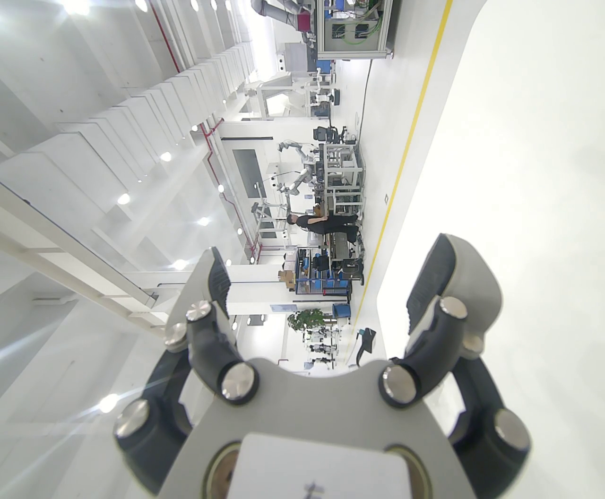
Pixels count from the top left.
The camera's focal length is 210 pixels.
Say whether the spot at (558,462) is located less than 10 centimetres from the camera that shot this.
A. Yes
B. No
B
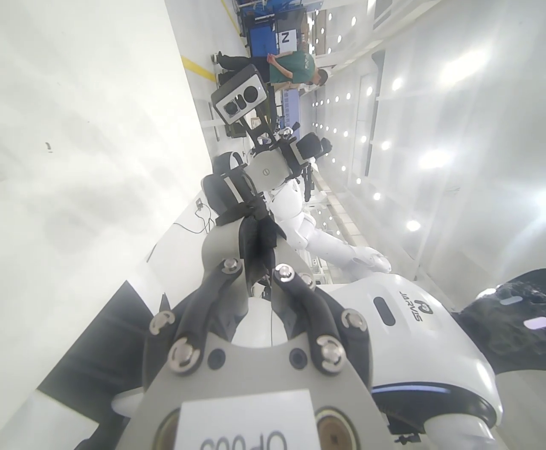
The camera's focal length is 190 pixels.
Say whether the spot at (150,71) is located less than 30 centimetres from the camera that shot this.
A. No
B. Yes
A
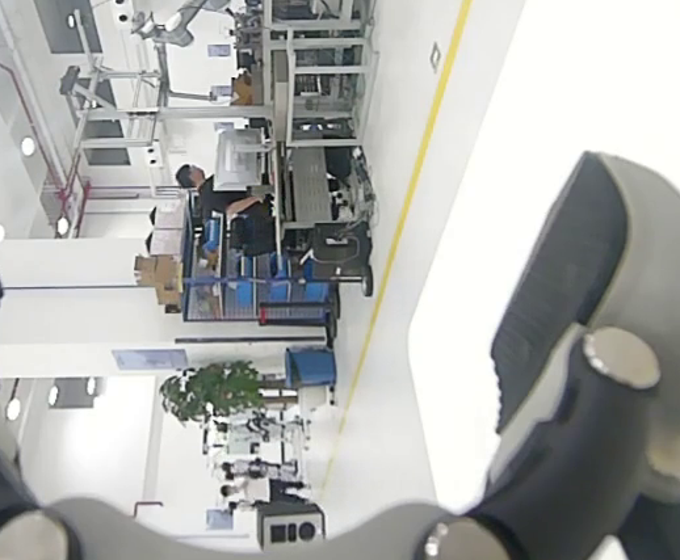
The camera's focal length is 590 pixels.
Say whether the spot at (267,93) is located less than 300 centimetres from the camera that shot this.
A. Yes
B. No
B
